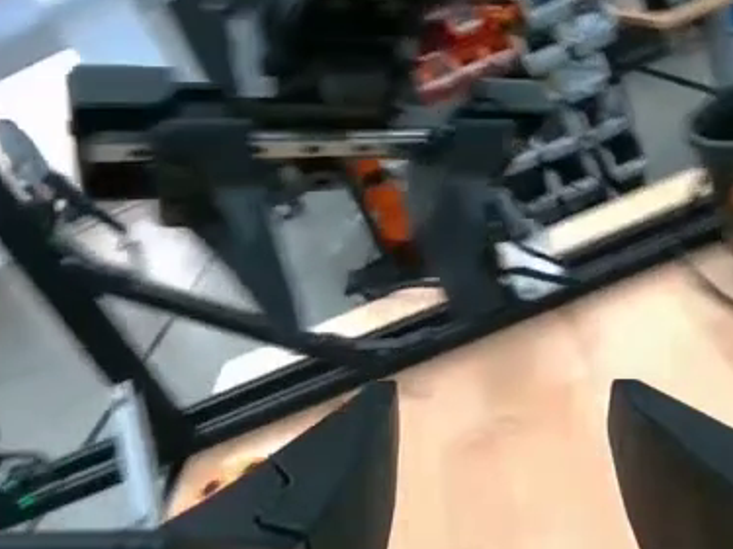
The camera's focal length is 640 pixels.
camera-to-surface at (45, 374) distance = 375.1 centimeters
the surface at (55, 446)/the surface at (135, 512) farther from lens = the surface at (55, 446)
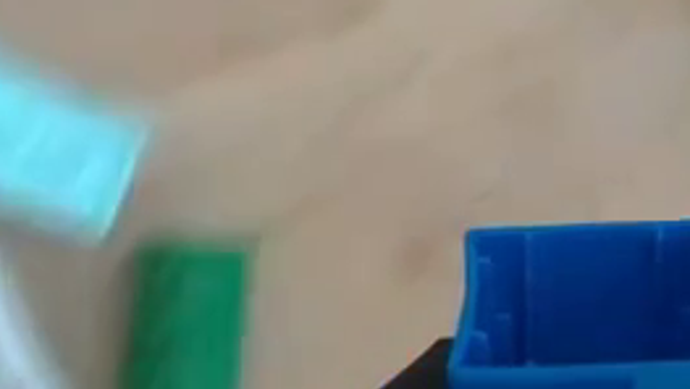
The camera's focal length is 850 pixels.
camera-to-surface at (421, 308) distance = 32.4 centimeters
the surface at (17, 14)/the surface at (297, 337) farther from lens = the surface at (297, 337)
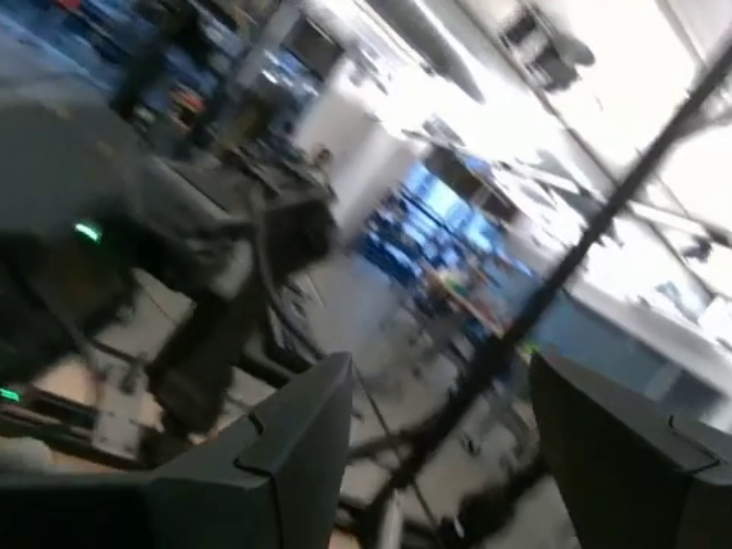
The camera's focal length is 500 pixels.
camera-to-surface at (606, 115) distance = 405.0 centimeters
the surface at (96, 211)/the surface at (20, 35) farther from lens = the surface at (20, 35)
